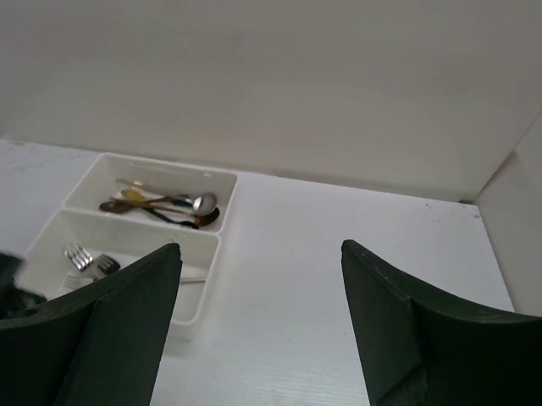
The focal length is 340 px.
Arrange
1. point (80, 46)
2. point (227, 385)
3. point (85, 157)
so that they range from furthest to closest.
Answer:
point (85, 157), point (80, 46), point (227, 385)

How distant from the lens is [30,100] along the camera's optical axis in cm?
67.4

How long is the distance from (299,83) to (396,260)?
0.359m

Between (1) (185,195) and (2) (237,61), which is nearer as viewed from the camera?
(2) (237,61)

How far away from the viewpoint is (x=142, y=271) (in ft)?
0.350

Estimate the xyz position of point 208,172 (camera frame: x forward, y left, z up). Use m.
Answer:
(0.603, 0.115, 0.059)

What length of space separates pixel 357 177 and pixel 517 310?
0.365 meters

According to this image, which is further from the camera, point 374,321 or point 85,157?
point 85,157

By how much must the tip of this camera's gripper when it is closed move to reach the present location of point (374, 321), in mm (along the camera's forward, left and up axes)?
(-49, -36, -16)

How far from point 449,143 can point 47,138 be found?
0.852 m

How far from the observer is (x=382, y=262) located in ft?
0.366

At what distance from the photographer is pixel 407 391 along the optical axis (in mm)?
78

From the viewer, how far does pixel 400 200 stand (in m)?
0.707

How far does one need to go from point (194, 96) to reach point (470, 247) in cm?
59.5

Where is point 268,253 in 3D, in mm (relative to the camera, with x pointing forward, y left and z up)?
(601, 8, -86)

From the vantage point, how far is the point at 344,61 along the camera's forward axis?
53.2 centimetres

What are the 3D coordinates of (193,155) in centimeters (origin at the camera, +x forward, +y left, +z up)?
(73.0, 17.2, 11.0)

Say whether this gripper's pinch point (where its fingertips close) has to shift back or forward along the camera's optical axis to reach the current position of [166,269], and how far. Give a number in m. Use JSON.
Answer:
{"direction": "back", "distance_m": 0.022}

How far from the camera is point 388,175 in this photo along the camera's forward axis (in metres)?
0.700

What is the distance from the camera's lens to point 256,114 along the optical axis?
0.630 m

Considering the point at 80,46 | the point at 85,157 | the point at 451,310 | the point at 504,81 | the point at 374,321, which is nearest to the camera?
the point at 451,310

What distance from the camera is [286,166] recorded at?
0.719m

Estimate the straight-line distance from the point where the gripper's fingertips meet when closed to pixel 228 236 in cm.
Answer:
48.0

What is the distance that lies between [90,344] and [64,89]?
2.368 ft

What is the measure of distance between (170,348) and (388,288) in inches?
18.50

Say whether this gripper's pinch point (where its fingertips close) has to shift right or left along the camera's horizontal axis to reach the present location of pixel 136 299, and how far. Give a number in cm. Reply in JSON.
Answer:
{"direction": "left", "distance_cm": 3.6}

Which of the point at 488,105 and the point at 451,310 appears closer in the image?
the point at 451,310
